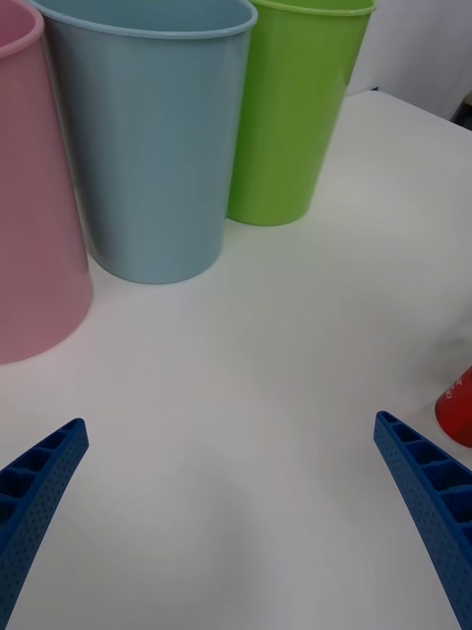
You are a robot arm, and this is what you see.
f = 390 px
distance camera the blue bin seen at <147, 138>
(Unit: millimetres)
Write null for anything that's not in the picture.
270 mm

